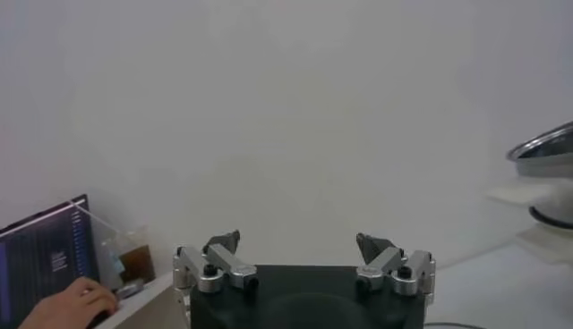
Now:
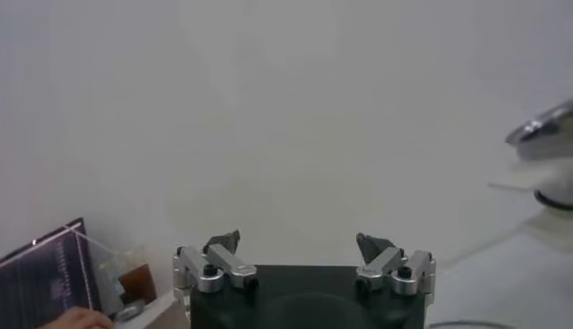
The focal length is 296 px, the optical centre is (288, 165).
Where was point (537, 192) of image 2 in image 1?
[532, 208]
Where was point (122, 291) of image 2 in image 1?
[122, 269]
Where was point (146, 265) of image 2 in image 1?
[146, 246]
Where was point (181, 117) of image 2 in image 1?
[191, 104]
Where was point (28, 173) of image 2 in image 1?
[35, 147]
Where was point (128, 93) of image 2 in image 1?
[140, 76]
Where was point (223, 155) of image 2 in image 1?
[230, 145]
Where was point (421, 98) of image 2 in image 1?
[428, 106]
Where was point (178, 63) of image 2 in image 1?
[193, 50]
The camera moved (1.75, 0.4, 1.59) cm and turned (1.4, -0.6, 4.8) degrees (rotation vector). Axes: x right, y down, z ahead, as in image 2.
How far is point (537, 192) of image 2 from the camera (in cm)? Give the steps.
Same point in image 1: (532, 208)
Lens distortion: small
Without the rotation = (532, 208) rotated by (-1.4, 0.6, -4.8) degrees = (541, 195)
Parallax in x = 541 - 537 = 4 px, too small to triangulate
Depth: about 32.2 cm
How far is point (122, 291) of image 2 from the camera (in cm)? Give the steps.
Same point in image 1: (122, 269)
Lens distortion: small
Without the rotation = (122, 269) rotated by (-1.4, 0.6, -4.8) degrees = (134, 290)
Parallax in x = 134 - 122 = 12 px
Pixels from centre = 134 - 288 = -154 px
Depth = (focal length * move right - pixels from centre * move ahead) / parallax = (296 * 1.75 - (-154) * 1.59) / 12 = (518 - (-244.86)) / 12 = 762.86 / 12 = 63.6 cm
